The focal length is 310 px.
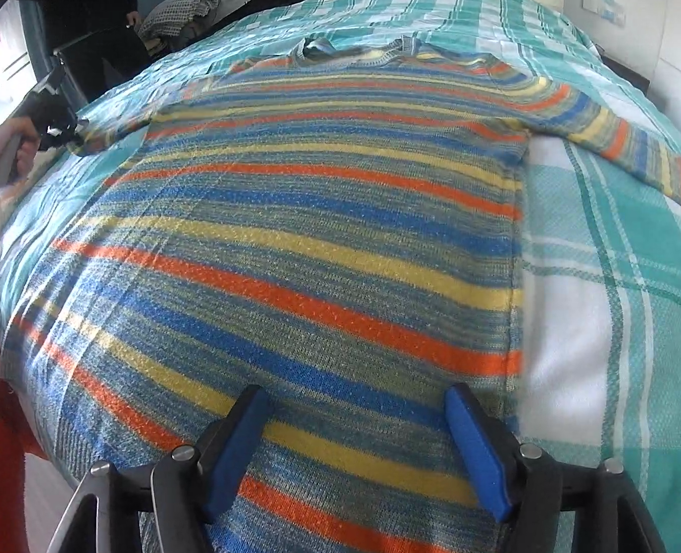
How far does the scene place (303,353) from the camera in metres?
0.117

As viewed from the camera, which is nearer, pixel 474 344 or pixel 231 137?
pixel 474 344

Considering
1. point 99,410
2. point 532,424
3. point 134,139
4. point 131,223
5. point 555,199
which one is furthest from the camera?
point 134,139

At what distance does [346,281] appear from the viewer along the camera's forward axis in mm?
132

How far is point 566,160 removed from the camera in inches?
6.75

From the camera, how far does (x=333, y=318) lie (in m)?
0.124

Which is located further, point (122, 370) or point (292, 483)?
point (122, 370)

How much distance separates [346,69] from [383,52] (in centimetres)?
7.5

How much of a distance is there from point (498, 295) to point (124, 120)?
0.586 metres

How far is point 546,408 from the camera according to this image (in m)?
0.087

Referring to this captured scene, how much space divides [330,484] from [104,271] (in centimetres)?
18.7

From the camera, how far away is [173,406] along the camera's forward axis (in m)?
0.108

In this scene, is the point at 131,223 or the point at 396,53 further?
the point at 396,53

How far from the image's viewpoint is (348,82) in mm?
277

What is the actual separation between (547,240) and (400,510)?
0.454 feet

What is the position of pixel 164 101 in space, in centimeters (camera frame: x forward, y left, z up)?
(38.4, 28.2, 28.9)

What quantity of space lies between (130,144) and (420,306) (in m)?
0.393

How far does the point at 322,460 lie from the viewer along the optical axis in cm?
9.3

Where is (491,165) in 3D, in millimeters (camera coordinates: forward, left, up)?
(172, -94, 72)

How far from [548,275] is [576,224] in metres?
0.049

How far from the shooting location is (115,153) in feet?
0.984

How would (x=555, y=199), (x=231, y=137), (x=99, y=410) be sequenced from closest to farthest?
(x=99, y=410), (x=555, y=199), (x=231, y=137)

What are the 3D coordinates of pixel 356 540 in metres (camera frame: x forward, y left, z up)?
(0.075, -0.004, -0.086)
